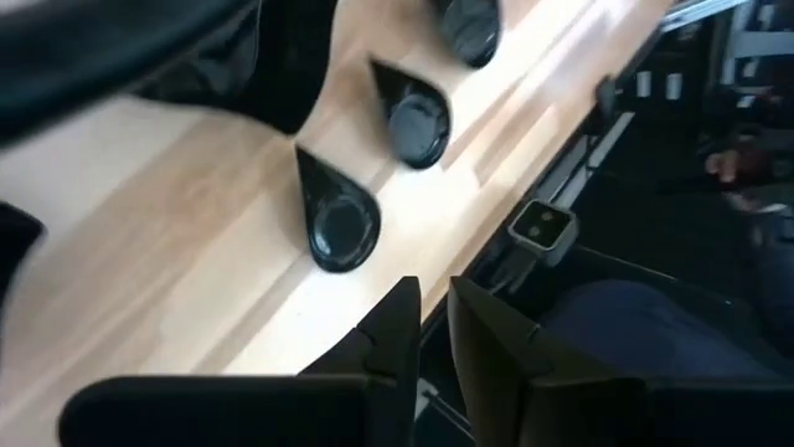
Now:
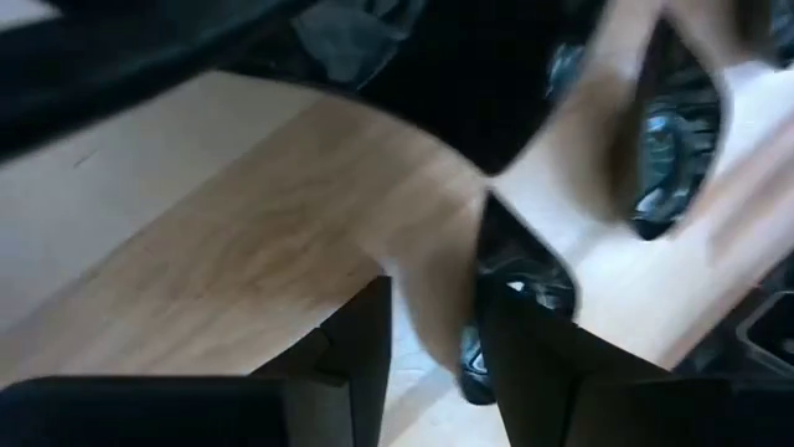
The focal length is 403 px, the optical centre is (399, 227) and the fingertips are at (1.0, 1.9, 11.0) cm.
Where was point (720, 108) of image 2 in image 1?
[438, 94]
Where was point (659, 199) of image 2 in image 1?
[420, 146]
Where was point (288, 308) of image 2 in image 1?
[210, 218]
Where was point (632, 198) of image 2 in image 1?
[396, 147]
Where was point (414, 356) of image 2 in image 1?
[286, 250]
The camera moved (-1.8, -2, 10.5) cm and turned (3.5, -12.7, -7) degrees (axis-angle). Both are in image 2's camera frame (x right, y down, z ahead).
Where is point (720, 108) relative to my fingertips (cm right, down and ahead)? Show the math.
Same point in image 1: (438, 94)
Lens distortion: small
Without the rotation = (438, 94) rotated by (-3.5, 12.7, 7) degrees = (545, 126)
Parallax in x = 545 − 720 = -175 px
Pixels from centre = 545 − 399 = 146 px
Depth = (focal length × move right − pixels from centre × move ahead) / parallax = (403 × (-1.8) − 146 × 10.5) / (-175) = (-725.4 − 1533) / (-175) = -2258.4 / (-175) = 12.9 cm
Right of the camera ≈ 10.4 cm
Down from the camera ≈ -3.9 cm
From the fingertips = (right, down, depth) − fingertips = (10.4, -3.9, 12.9) − (1.0, 1.9, 11.0) = (9.4, -5.8, 1.9) cm
Between the fingers? no
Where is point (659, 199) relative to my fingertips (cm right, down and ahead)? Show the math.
Same point in image 1: (420, 146)
Lens distortion: small
Without the rotation = (420, 146) rotated by (-3.5, 12.7, 7) degrees = (520, 178)
Parallax in x = 520 − 659 = -139 px
Pixels from centre = 520 − 399 = 121 px
Depth = (focal length × move right − pixels from centre × move ahead) / parallax = (403 × (-1.8) − 121 × 10.5) / (-139) = (-725.4 − 1270.5) / (-139) = -1995.9 / (-139) = 14.4 cm
Right of the camera = (x − centre x) × depth / focal length = (659 − 399) × 14.4 / 403 = 9.3 cm
Down from the camera = (y − centre y) × depth / focal length = (199 − 227) × 14.4 / 403 = -1.0 cm
From the fingertips = (right, down, depth) − fingertips = (9.3, -1.0, 14.4) − (1.0, 1.9, 11.0) = (8.3, -2.9, 3.4) cm
Between the fingers? no
